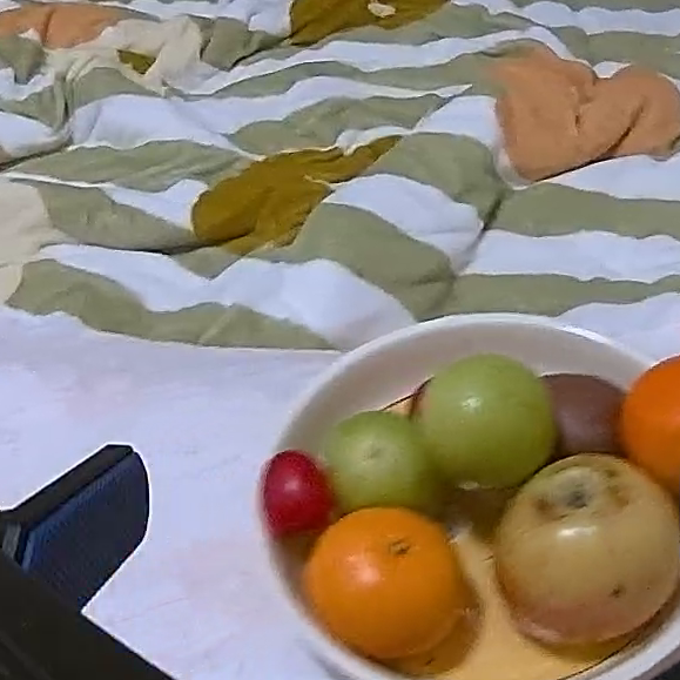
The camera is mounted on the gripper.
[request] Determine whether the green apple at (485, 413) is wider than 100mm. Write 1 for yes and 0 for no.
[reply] 0
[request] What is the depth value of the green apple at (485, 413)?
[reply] about 324mm
